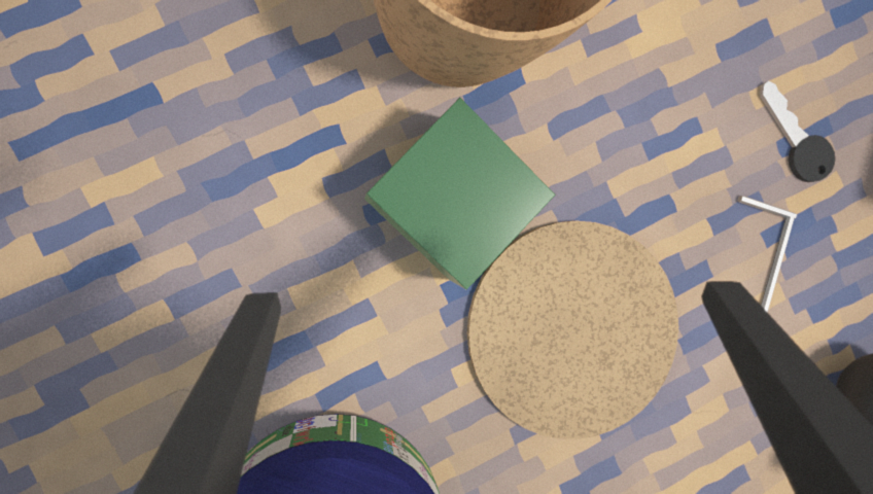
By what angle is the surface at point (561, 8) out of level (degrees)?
84
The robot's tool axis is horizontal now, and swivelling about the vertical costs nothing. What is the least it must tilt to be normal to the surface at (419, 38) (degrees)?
3
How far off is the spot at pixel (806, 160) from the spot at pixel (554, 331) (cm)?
13.3
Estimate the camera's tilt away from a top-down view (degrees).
9
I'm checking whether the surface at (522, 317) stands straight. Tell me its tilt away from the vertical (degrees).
90
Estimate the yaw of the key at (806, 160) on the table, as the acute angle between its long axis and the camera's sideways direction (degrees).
62
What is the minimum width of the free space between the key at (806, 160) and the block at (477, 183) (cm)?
11.2
